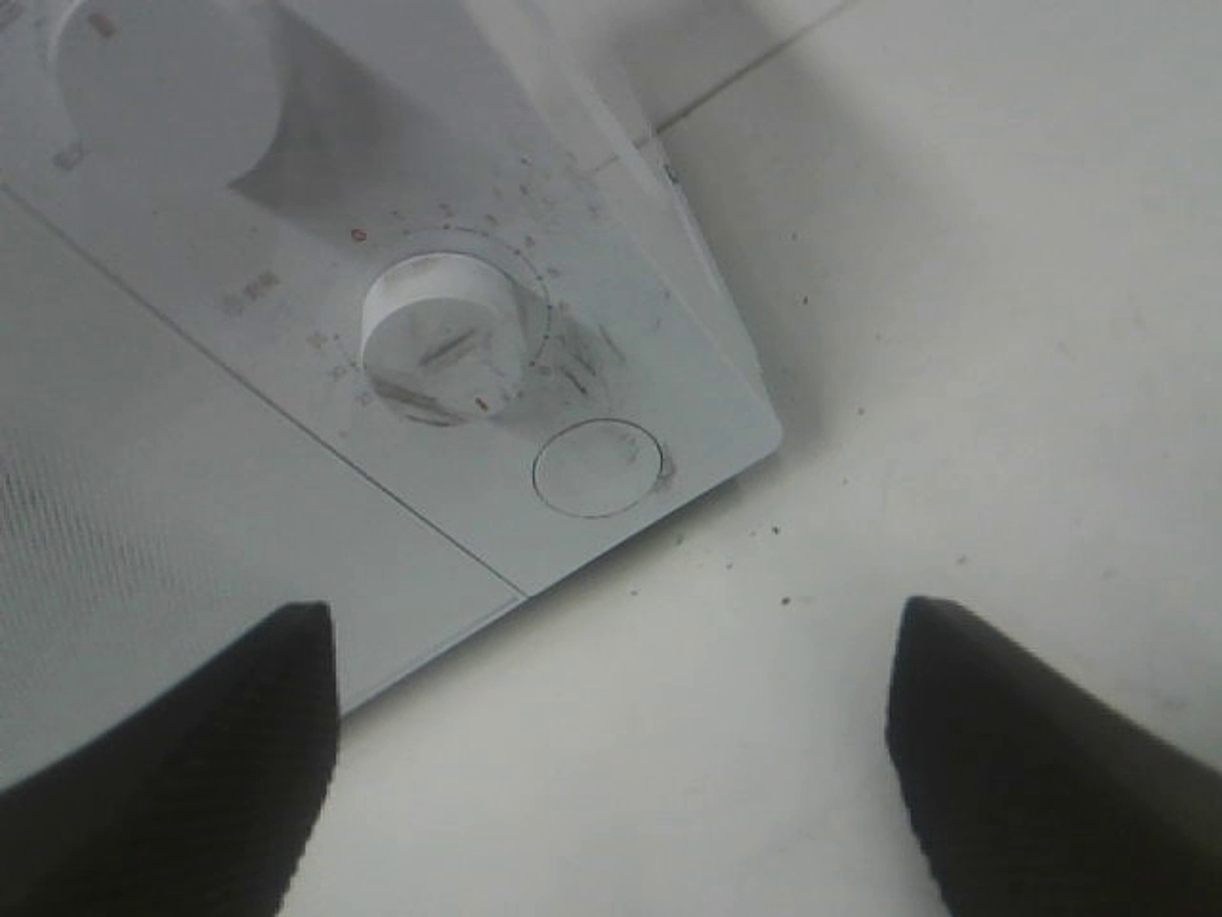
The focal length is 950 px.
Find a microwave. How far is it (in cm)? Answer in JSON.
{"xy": [172, 516], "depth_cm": 24.7}
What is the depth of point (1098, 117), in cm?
30.5
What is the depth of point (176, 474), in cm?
23.9
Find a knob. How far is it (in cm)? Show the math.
Location: (443, 339)
Edge pixels: (444, 253), (444, 419)
Size in the image = 419 - 253 = 166 px
Real size ≈ 3.8 cm
Distance = focal length · real size / size in the image = 950 · 3.8 / 166 = 21.7 cm
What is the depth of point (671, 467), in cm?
26.3
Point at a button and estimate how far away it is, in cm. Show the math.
Location: (600, 469)
Edge pixels: (541, 497), (655, 440)
Size in the image = √((655 - 541)² + (497 - 440)²) = 127 px
Real size ≈ 3.5 cm
Distance = focal length · real size / size in the image = 950 · 3.5 / 127 = 26.2 cm
